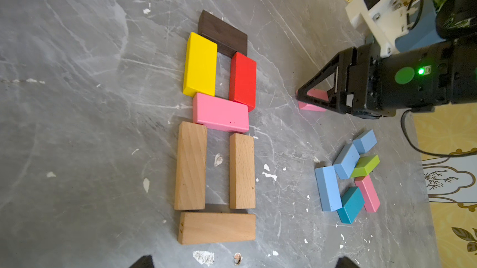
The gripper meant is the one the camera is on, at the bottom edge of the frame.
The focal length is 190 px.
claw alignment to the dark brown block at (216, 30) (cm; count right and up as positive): [-2.8, +11.5]
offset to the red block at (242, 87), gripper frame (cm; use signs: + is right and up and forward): [+0.2, +6.2, +16.5]
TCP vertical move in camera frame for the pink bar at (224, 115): up
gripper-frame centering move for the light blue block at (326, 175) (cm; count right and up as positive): [+12.3, -5.2]
